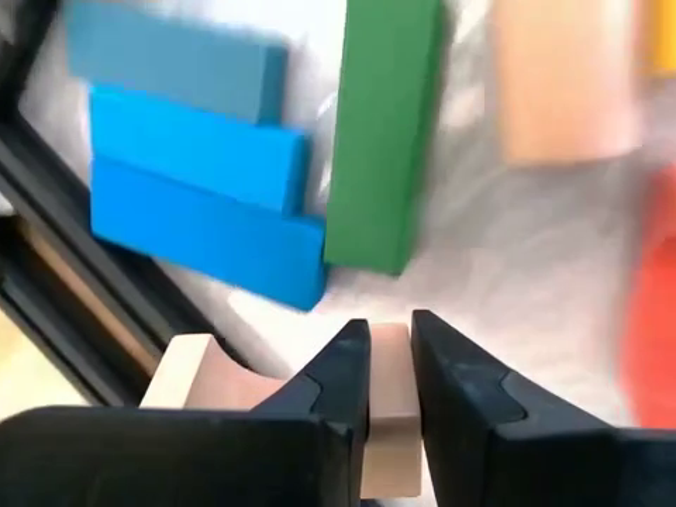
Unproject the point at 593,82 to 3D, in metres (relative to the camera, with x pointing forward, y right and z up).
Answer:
(0.094, 0.053, 0.035)

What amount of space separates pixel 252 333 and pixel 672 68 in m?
0.153

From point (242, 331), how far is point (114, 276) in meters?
0.054

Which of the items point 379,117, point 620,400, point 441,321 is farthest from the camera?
point 620,400

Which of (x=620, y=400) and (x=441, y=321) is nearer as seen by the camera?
(x=441, y=321)

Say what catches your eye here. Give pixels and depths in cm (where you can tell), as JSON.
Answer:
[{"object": "green bar", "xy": [383, 127], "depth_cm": 12.2}, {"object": "pale beige block", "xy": [180, 385]}]

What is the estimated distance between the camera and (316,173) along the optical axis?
0.491 ft

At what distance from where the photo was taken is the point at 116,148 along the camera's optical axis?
0.152 meters

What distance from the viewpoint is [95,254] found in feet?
0.569

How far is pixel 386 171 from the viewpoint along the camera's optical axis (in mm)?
126

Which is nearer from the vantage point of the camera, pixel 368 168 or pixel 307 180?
pixel 368 168

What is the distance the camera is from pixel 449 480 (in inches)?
2.95

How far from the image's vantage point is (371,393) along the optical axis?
0.282 feet

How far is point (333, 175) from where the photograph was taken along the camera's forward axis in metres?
0.133

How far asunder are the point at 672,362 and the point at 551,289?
0.035m

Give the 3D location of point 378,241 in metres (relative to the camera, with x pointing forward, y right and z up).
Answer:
(0.135, 0.012, 0.004)

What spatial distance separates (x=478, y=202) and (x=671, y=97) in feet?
0.171

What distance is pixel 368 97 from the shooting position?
12.1 cm
